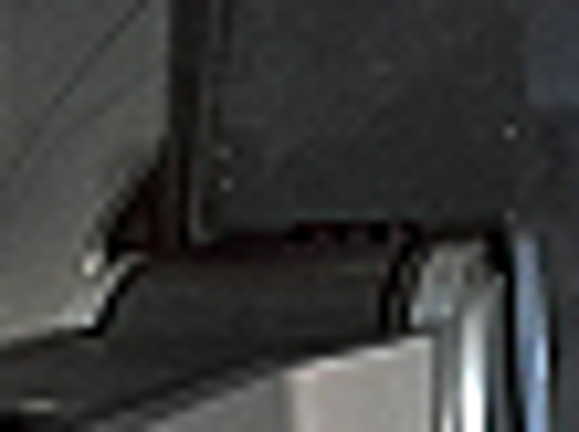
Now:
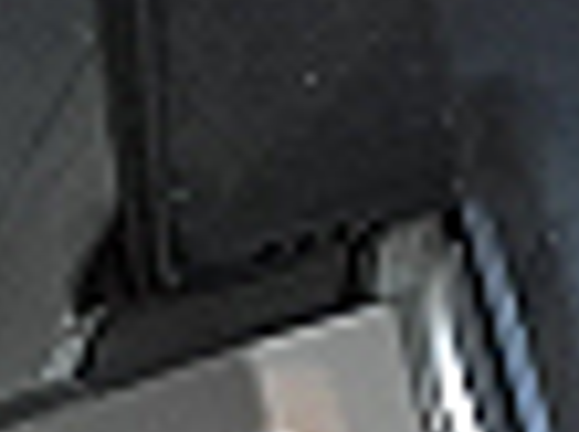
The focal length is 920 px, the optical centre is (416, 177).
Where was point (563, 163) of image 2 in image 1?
out of view
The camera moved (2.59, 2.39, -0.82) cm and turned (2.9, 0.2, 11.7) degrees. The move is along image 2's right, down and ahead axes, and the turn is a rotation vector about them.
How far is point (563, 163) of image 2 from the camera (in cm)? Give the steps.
Match in image 1: out of view, so can't triangulate
Depth ≈ 40.8 cm
